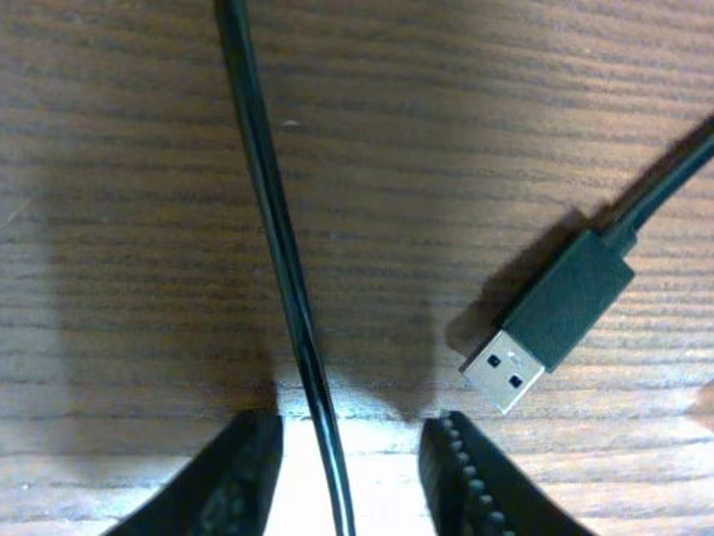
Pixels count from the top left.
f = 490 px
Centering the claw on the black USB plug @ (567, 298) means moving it 1.7 inches right and 1.0 inches up.
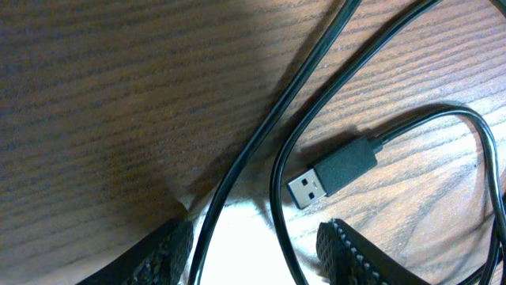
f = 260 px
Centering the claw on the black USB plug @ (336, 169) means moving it 1.3 inches right and 0.6 inches up.
